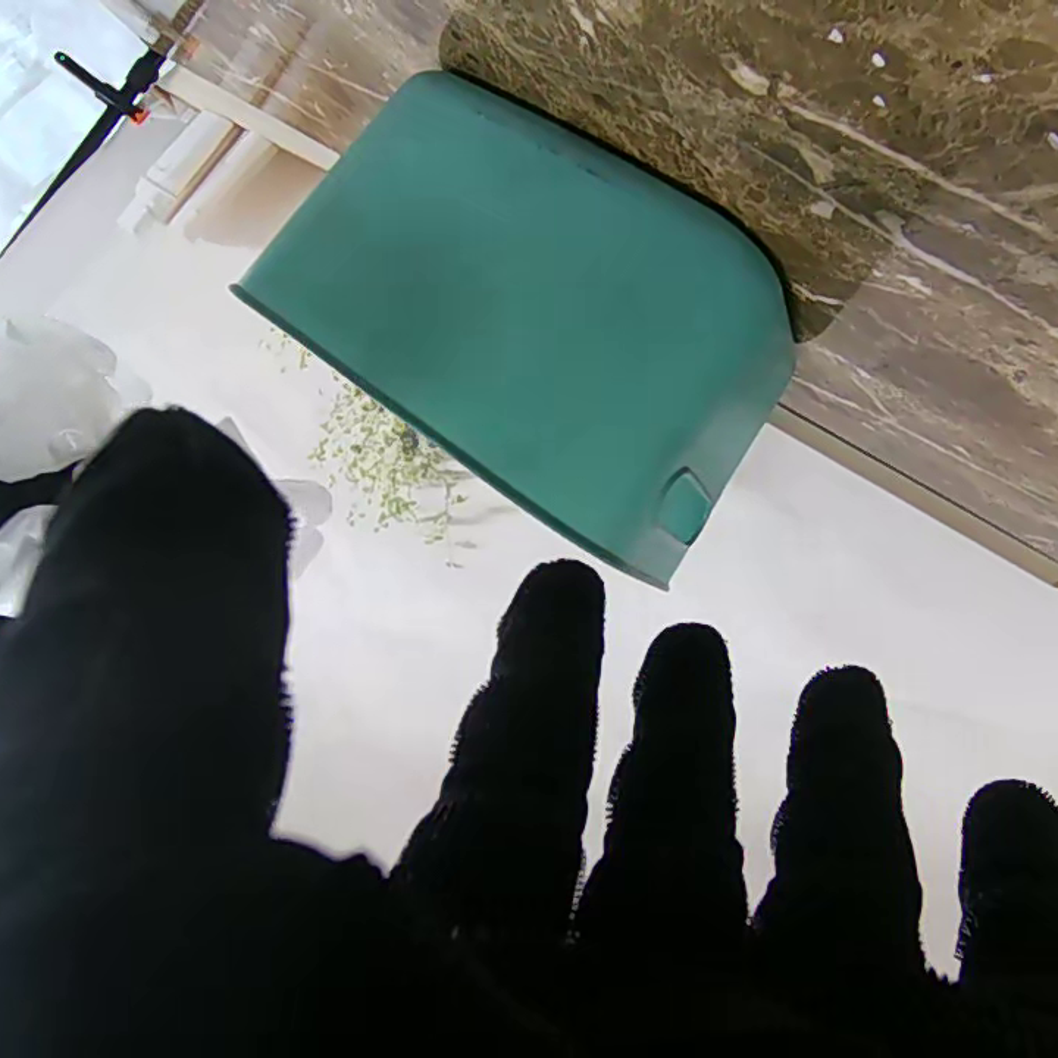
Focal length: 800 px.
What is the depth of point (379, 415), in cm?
77.5
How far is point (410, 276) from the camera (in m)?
0.354
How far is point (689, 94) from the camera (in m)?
0.272
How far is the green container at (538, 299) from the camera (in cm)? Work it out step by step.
True span: about 14.5 cm
Edges: (442, 446), (640, 169)
Span in pixels = sqrt((640 - 442)^2 + (446 - 169)^2) = 340 px
Depth = focal length * true span / span in pixels = 800 * 14.5 / 340 = 34.1 cm
